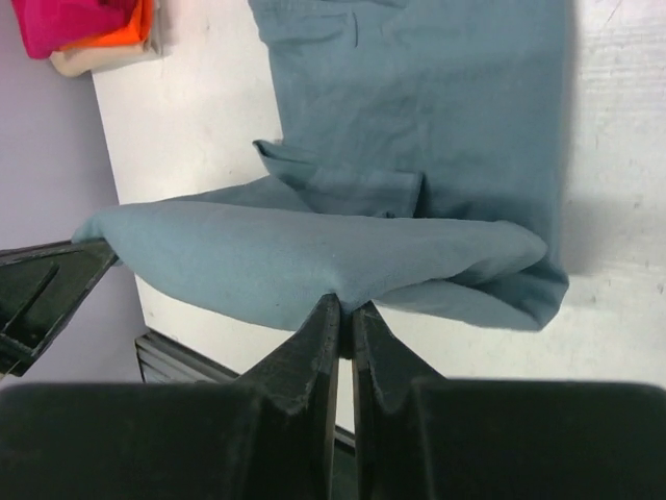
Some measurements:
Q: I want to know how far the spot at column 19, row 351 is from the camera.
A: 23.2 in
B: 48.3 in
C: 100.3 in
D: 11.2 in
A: D: 11.2 in
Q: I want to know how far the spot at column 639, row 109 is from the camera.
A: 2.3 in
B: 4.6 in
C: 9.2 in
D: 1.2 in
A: C: 9.2 in
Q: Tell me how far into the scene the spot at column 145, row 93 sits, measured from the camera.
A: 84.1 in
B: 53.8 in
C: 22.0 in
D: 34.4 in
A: C: 22.0 in
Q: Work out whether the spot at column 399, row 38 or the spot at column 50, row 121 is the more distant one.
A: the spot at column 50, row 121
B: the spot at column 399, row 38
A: A: the spot at column 50, row 121
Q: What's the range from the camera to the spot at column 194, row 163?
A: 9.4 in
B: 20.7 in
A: B: 20.7 in
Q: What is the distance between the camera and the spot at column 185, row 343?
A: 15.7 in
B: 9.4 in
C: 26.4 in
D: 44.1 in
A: C: 26.4 in
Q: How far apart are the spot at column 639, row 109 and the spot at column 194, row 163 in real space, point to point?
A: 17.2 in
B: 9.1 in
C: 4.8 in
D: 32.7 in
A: A: 17.2 in
